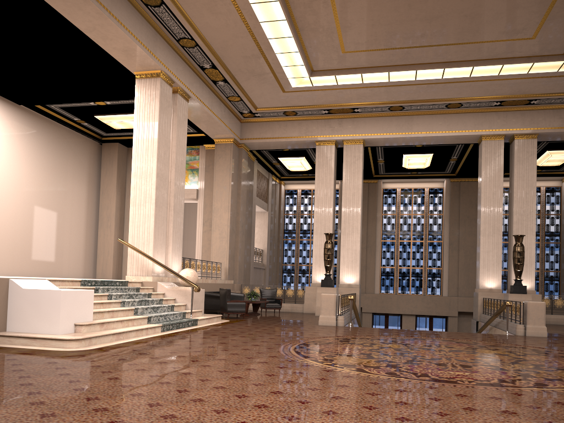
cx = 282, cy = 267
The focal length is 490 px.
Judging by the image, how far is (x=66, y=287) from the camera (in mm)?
8928

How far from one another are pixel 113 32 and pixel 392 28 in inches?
261

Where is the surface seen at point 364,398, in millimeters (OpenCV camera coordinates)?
(754, 1195, 4416)

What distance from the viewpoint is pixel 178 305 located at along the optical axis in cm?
1151

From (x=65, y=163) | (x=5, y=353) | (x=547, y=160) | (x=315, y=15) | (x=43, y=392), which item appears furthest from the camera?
(x=547, y=160)

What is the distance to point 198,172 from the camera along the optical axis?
19.1m

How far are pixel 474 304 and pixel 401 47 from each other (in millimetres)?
8982

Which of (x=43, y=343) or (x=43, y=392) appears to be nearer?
(x=43, y=392)

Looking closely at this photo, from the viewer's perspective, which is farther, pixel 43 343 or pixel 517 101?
pixel 517 101

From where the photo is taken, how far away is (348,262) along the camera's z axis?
1755 centimetres

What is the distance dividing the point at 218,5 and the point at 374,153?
1039 cm

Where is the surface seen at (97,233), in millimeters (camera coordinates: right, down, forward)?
(-7380, -1334, 19380)

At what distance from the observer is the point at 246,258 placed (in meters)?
19.9

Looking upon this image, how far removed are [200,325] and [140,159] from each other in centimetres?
463

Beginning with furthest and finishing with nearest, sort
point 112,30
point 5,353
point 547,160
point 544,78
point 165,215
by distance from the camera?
1. point 547,160
2. point 544,78
3. point 165,215
4. point 112,30
5. point 5,353

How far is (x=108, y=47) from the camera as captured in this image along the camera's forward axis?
11233mm

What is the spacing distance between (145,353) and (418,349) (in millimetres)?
4464

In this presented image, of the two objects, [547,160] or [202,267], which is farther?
[547,160]

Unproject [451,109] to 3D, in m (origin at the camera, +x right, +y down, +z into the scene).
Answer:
(5.84, -5.44, 16.72)

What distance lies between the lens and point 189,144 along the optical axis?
745 inches

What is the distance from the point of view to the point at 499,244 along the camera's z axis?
1645 centimetres

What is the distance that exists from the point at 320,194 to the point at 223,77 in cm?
544

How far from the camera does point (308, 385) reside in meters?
4.92
